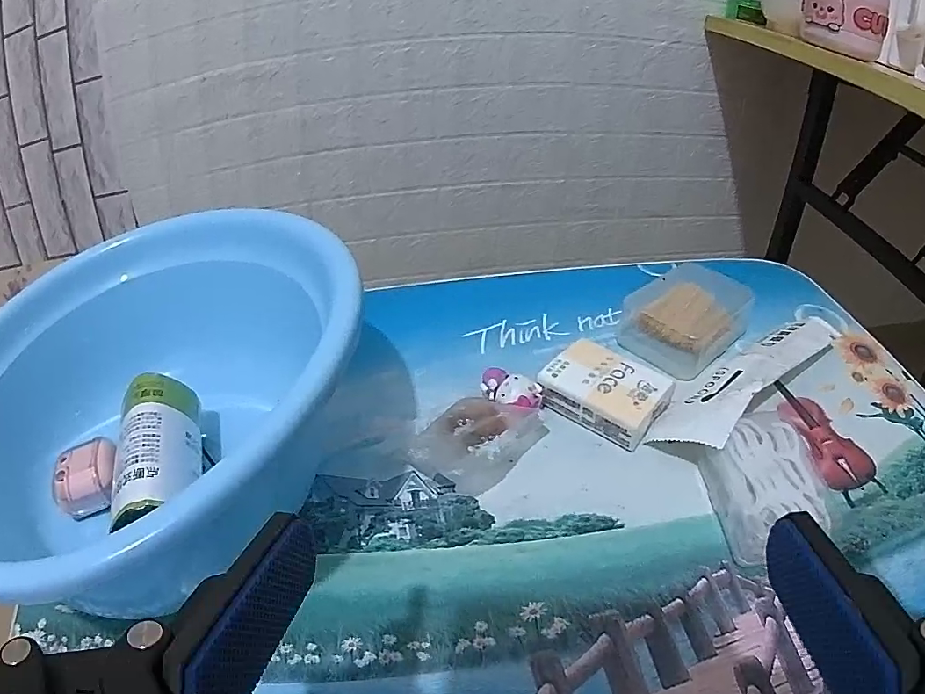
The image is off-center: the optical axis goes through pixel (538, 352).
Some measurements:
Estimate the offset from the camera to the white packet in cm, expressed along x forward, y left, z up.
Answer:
[27.7, -10.9, -1.2]
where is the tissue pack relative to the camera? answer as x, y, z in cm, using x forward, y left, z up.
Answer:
[28.2, -3.4, -1.6]
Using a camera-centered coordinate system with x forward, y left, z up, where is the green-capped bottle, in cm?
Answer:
[19.5, 17.3, -4.1]
